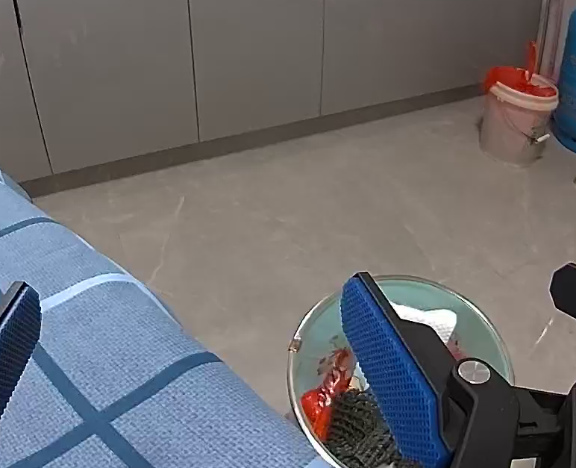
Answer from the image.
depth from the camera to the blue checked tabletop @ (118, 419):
240 mm
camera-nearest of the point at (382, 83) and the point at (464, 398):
the point at (464, 398)
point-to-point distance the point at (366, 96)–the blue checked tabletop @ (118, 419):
1418 mm
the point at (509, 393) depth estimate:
76 mm
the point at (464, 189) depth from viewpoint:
1310 mm
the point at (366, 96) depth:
1490 mm
